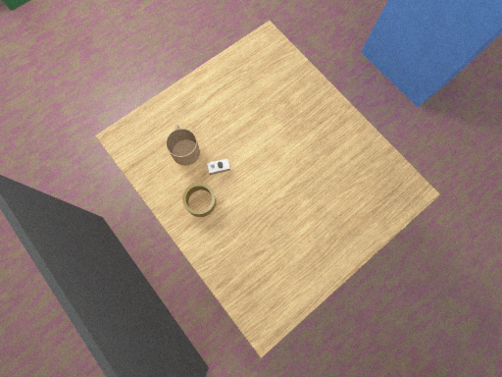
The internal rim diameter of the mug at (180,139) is 9 cm.
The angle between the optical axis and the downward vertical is 15 deg.
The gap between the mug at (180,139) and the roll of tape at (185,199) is 8 cm.
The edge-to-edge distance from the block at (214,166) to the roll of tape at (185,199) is 4 cm.
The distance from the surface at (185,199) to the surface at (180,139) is 21 cm.
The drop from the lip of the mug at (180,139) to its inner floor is 8 cm.
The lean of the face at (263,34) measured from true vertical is 90 deg.
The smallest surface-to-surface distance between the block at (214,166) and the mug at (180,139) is 4 cm.
